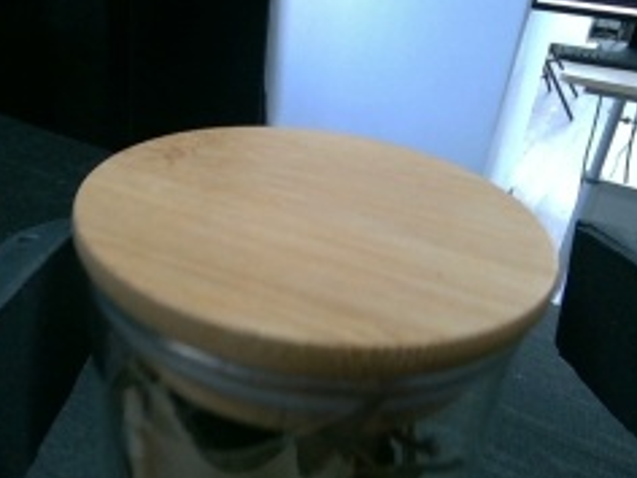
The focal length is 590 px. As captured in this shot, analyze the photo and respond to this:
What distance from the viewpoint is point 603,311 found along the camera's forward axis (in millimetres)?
92

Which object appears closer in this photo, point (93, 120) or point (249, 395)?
point (249, 395)

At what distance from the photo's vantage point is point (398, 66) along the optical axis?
1677mm

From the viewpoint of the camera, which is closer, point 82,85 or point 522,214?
point 522,214

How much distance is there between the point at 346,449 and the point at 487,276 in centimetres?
2.5

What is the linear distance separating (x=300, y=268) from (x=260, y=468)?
0.022 meters

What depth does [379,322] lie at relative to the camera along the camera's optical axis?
0.206ft

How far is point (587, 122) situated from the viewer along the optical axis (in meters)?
3.649

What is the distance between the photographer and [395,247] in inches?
2.68

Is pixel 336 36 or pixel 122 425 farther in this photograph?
pixel 336 36

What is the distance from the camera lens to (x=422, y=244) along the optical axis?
6.6 centimetres

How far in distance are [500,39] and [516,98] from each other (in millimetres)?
283

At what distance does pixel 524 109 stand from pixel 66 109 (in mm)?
1462

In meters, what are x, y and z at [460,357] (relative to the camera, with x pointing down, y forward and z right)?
(0.012, 0.063, 0.015)

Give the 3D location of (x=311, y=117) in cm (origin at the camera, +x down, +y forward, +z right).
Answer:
(-38.4, 184.1, -2.3)

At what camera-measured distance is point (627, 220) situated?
1.672m

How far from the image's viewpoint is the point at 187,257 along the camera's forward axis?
2.35 inches

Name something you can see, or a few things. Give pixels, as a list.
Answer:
- bamboo lid [314,247]
